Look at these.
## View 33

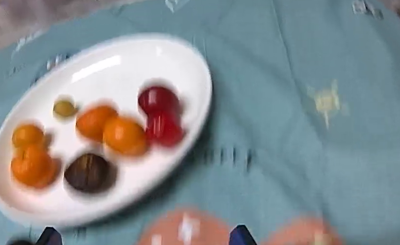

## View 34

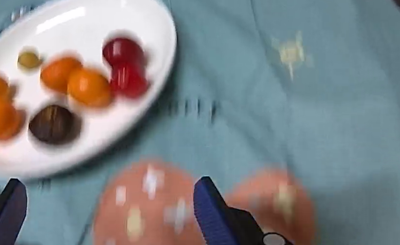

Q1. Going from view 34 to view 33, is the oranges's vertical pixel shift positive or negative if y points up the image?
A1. negative

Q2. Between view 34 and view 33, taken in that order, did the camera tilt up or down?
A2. up

